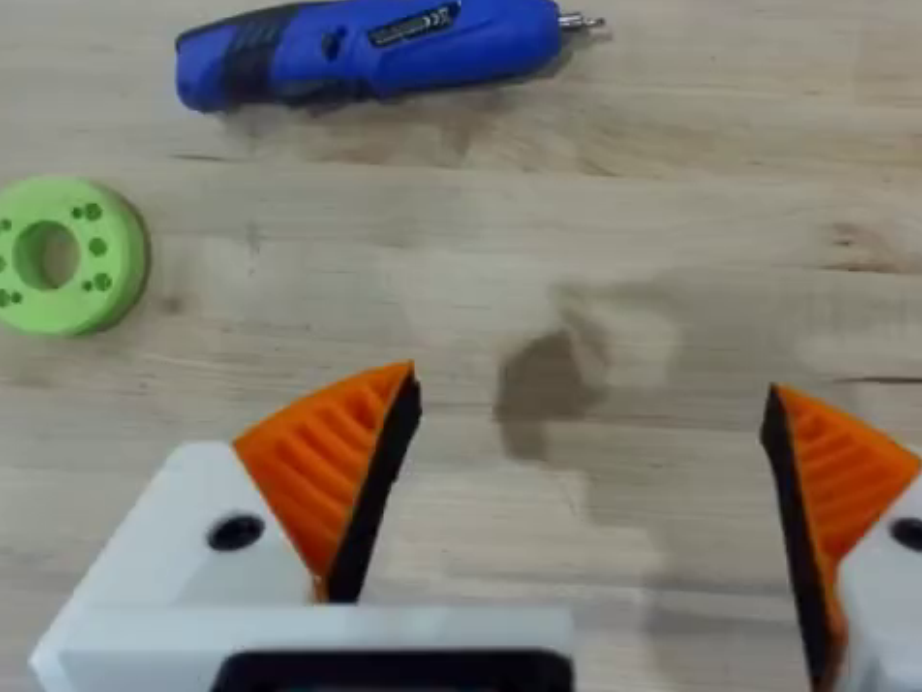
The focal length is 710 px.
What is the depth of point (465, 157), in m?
0.399
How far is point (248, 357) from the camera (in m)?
0.402
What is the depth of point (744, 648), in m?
0.387
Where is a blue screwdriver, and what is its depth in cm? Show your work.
Position in the image: (370, 45)
Opposite edges: (177, 62), (592, 28)
Apparent size = √((592 - 177)² + (62 - 28)²) = 416 px
Real size ≈ 22.2 cm
Distance = focal length × real size / apparent size = 710 × 22.2 / 416 = 37.9 cm
